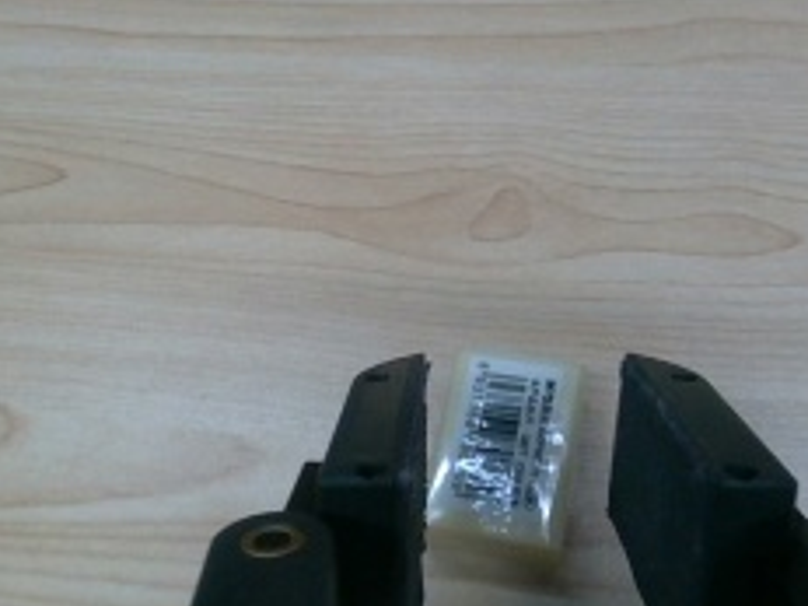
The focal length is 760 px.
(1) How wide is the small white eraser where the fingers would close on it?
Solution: 2 cm or so.
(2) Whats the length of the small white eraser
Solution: Around 3 cm long.
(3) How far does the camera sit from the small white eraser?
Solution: Depth: 12 cm.
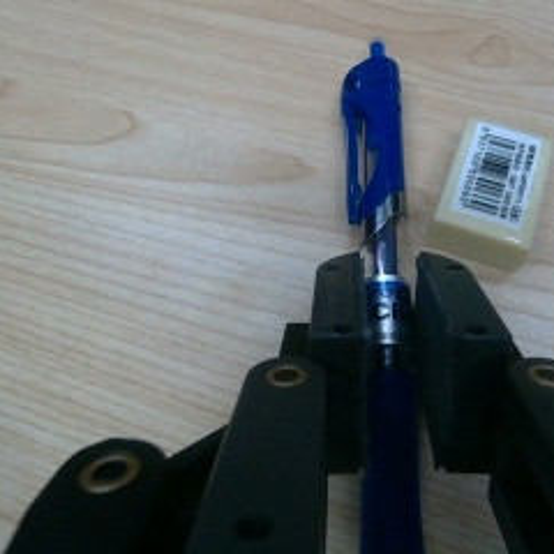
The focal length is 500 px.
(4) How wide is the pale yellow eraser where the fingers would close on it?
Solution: 2 cm or so.
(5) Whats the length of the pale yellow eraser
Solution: Around 3 cm long.
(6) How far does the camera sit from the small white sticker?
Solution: Depth: 11 cm.
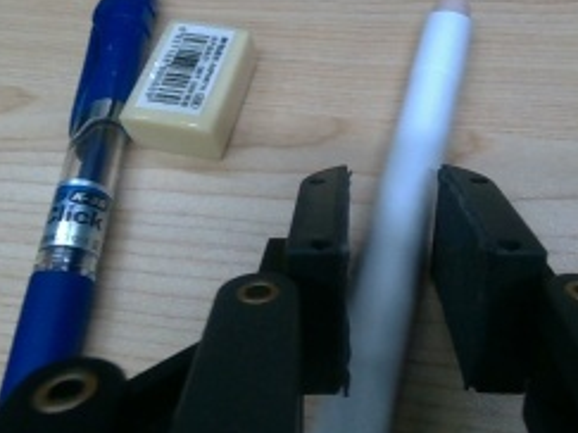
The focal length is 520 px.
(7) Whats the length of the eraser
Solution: Around 3 cm long.
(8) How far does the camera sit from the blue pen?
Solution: Depth: 10 cm.
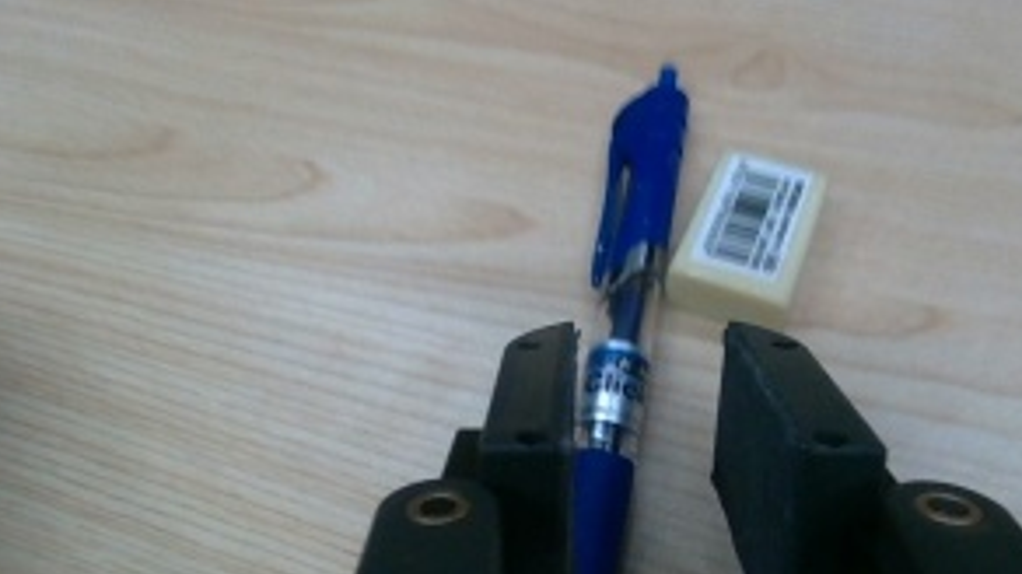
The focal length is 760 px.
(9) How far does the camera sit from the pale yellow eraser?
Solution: Depth: 14 cm.
